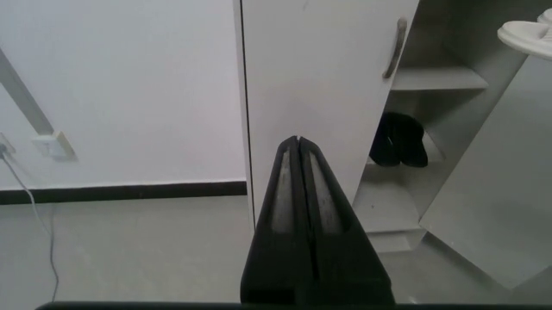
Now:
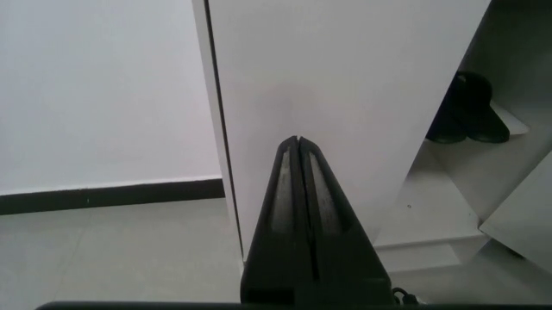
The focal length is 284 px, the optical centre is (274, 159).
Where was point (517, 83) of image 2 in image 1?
[440, 128]
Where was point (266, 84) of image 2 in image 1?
[278, 141]
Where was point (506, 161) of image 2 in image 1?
[433, 178]
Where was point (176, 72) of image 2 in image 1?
[215, 110]
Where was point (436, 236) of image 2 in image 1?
[388, 227]
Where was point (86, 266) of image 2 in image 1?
[144, 240]
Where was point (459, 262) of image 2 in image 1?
[409, 248]
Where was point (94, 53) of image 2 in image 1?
[164, 98]
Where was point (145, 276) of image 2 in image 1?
[185, 249]
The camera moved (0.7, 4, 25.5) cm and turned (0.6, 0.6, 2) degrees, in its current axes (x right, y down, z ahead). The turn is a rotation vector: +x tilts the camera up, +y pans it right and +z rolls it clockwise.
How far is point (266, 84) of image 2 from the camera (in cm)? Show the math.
Match in image 1: (278, 141)
Lens distortion: small
With the camera's turn undone = (278, 141) rotated by (-0.6, -0.6, -2) degrees = (274, 144)
Disparity in y = 144 - 84 = 60 px
Pixels from centre = 144 - 159 = -15 px
Depth = (focal length · move down - pixels from centre · move ahead) / disparity = (284 · 4 - (-15) · 25.5) / 60 = (1136 - (-382.5)) / 60 = 1518.5 / 60 = 25.3 cm
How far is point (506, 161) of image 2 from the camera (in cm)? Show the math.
Match in image 1: (433, 178)
Lens distortion: small
With the camera's turn undone = (433, 178) rotated by (-0.6, -0.6, -2) degrees = (430, 175)
Disparity in x = 430 - 506 = -76 px
Pixels from centre = 430 - 274 = 156 px
Depth = (focal length · move right - pixels from centre · move ahead) / disparity = (284 · 0.7 - 156 · 25.5) / (-76) = (198.8 - 3978) / (-76) = -3779.2 / (-76) = 49.7 cm
